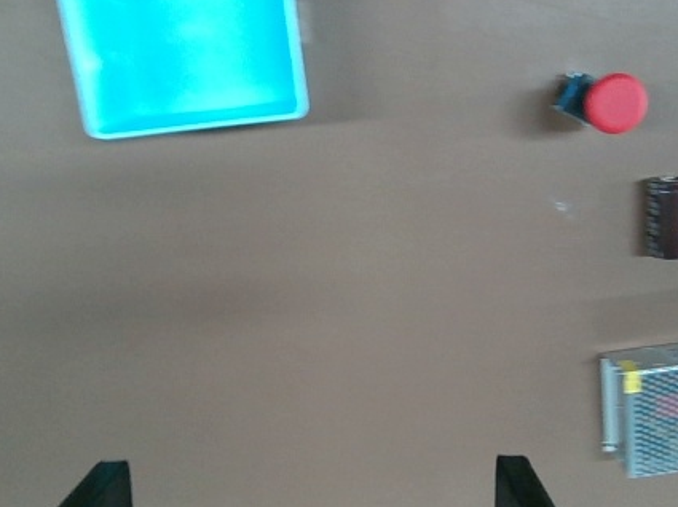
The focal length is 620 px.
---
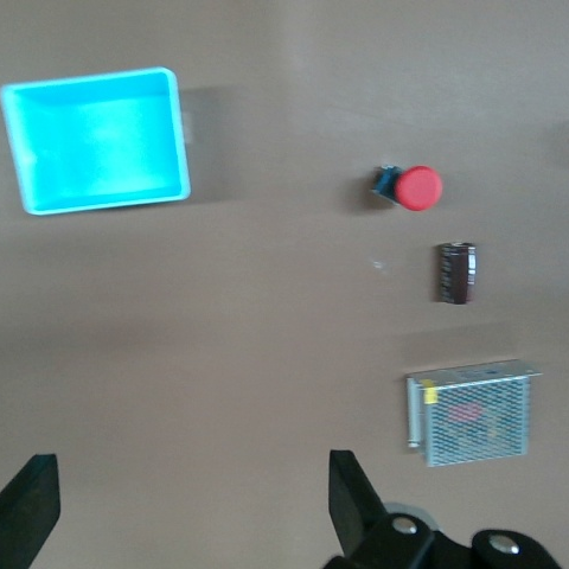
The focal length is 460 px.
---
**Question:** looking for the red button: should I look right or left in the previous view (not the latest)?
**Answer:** right

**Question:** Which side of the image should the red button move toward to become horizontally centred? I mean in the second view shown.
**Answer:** left

